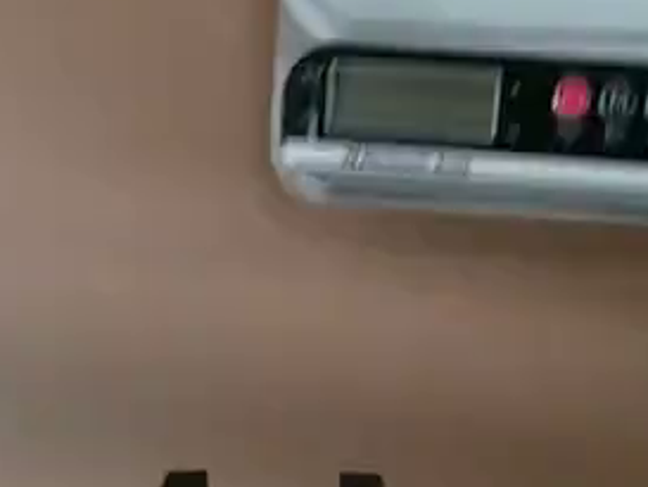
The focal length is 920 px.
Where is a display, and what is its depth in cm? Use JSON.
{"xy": [380, 100], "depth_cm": 29.6}
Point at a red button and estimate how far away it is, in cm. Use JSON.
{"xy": [575, 96], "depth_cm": 29.1}
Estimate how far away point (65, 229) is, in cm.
33.1
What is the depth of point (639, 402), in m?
0.325
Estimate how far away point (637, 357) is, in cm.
32.3
